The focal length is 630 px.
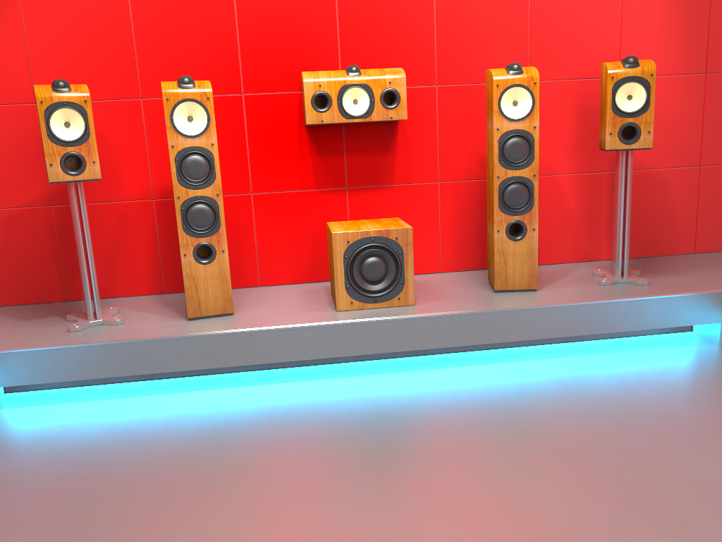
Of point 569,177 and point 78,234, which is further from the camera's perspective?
point 569,177

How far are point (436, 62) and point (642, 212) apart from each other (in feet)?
4.74

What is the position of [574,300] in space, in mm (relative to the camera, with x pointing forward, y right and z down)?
(2783, 949, 133)

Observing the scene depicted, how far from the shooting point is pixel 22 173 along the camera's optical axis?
3.11 m

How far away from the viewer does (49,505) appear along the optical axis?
1842 mm

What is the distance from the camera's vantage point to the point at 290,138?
10.6 ft

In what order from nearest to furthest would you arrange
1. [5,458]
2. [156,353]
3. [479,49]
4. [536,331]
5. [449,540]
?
1. [449,540]
2. [5,458]
3. [156,353]
4. [536,331]
5. [479,49]

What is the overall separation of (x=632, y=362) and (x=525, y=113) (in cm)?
119

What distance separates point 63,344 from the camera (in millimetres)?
2530

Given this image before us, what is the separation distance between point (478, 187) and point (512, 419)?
1526 mm

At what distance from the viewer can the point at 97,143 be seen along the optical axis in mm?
3120

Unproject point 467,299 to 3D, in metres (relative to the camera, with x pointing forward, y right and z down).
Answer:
(2.90, 0.49, 0.13)

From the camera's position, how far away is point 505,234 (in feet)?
10.4

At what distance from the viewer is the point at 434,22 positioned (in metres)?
3.19

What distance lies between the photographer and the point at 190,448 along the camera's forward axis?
215 centimetres

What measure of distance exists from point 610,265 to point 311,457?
217 centimetres

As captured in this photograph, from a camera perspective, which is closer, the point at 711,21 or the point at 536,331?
the point at 536,331

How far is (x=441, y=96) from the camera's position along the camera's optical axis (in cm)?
327

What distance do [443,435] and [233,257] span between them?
1643 mm

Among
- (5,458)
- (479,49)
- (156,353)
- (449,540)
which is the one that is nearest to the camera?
(449,540)

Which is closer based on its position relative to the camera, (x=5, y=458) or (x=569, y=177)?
(x=5, y=458)

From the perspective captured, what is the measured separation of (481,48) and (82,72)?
6.58 ft

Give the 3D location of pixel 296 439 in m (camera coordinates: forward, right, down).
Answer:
(2.17, -0.22, 0.58)
